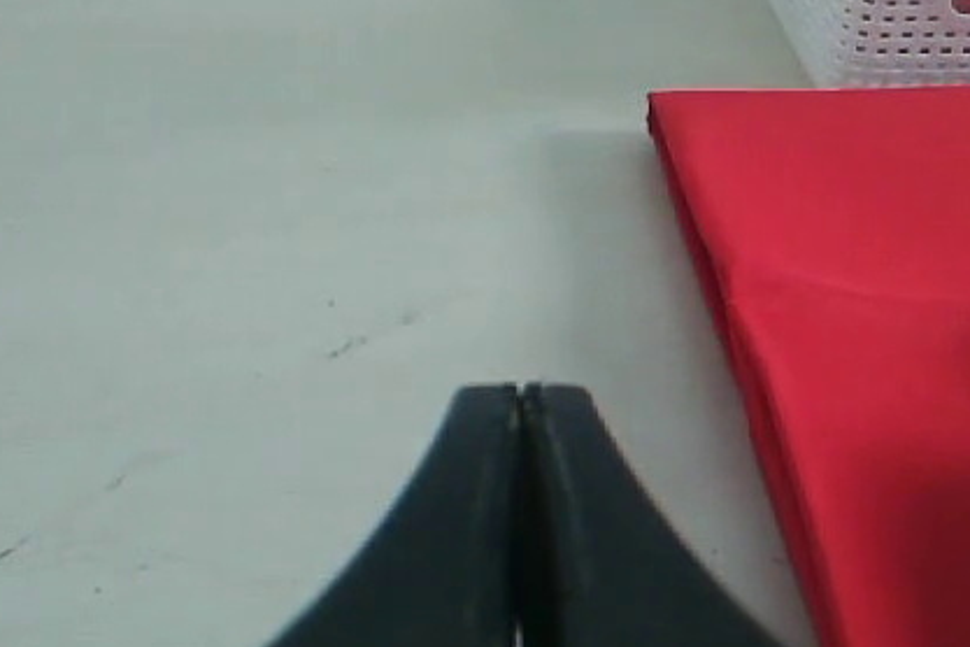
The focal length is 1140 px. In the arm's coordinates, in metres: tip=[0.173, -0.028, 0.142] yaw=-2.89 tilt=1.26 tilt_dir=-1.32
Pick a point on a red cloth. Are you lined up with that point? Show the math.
Red cloth: at (954, 278)
Where the gripper would land if it went straight down: below the picture
Offset right in the picture ≈ 0.148 m
Offset up in the picture ≈ 0.210 m
Picture right, in the arm's axes = (cos(yaw), sin(yaw)) = (cos(-2.89), sin(-2.89)) = (-0.969, -0.249)
Picture up, in the arm's axes = (-sin(yaw), cos(yaw)) = (0.249, -0.969)
Move = offset right × picture right + offset up × picture up = 0.148 × (-0.969, -0.249) + 0.210 × (0.249, -0.969) = (-0.091, -0.240) m
Target = tip + move = (0.173, -0.028) + (-0.091, -0.240) = (0.082, -0.268) m
Length of the move = √((-0.091)² + (-0.240)²) = 0.257 m
Lined up (within 0.02 m)? 0.257 ≥ 0.02, so no
